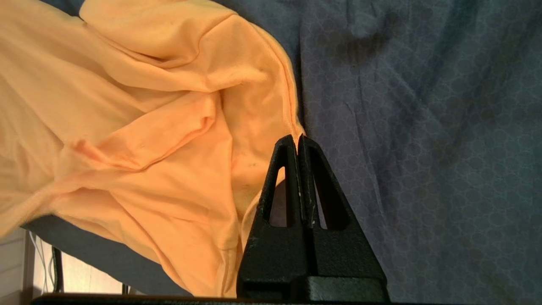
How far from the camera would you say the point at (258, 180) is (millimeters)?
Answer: 185 mm
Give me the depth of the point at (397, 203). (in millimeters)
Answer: 160 mm
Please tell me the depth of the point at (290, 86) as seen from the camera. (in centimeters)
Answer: 18 cm
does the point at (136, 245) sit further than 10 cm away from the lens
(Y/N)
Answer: Y
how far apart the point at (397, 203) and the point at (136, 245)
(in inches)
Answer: 8 in
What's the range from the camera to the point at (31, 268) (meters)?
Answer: 1.31 m
